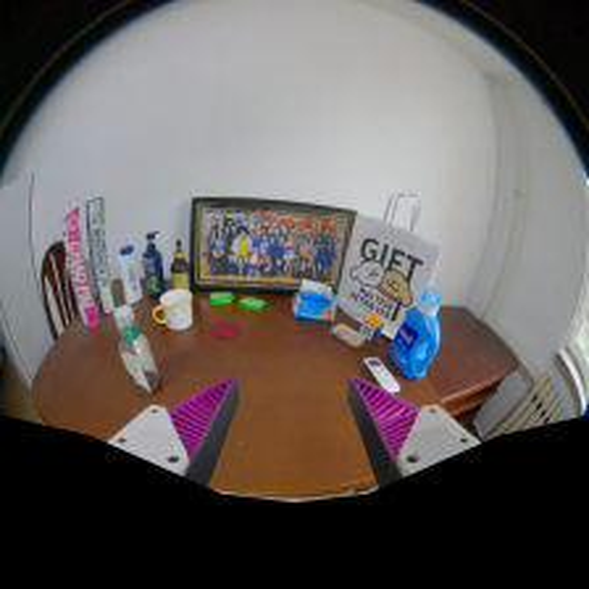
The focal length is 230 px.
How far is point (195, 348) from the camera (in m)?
0.554
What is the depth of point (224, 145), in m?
0.666
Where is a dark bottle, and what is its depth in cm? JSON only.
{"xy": [151, 264], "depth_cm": 65.2}
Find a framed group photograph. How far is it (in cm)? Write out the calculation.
Pixel: (269, 245)
Edges: (268, 290), (275, 201)
Size in pixels = sqrt((275 - 268)^2 + (290 - 201)^2) = 89 px
Real size ≈ 32.6 cm
Depth = focal length * real size / size in pixels = 230 * 32.6 / 89 = 84.2 cm
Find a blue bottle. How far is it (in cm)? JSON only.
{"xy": [416, 332], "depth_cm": 52.8}
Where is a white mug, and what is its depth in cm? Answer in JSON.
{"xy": [174, 308], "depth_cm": 55.8}
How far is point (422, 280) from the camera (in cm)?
58.3
